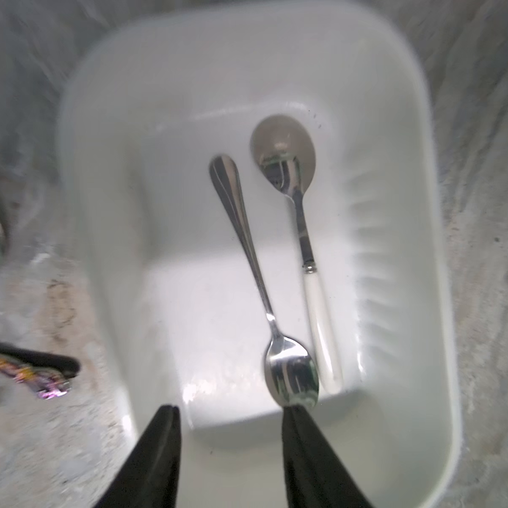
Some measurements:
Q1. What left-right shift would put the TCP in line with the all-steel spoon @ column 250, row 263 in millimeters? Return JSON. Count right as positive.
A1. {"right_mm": 13}

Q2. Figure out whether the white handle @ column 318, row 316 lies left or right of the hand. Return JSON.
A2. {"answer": "right"}

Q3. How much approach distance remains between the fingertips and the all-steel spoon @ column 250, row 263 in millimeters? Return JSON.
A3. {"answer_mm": 105}

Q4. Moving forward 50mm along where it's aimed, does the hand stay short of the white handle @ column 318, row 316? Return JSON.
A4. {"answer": true}

